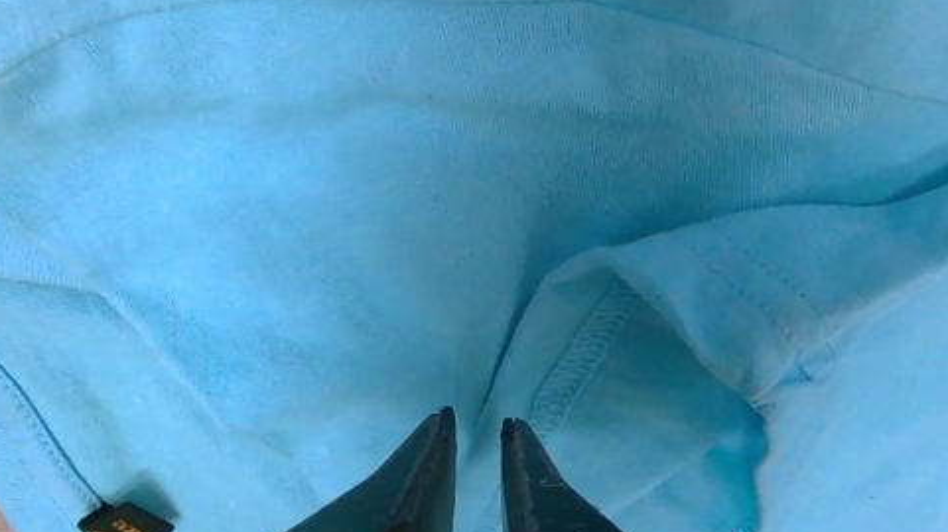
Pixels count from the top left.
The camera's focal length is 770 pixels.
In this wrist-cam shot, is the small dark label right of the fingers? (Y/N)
N.
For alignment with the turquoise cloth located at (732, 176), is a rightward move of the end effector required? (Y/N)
Y.
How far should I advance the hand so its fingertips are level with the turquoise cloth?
26 mm.
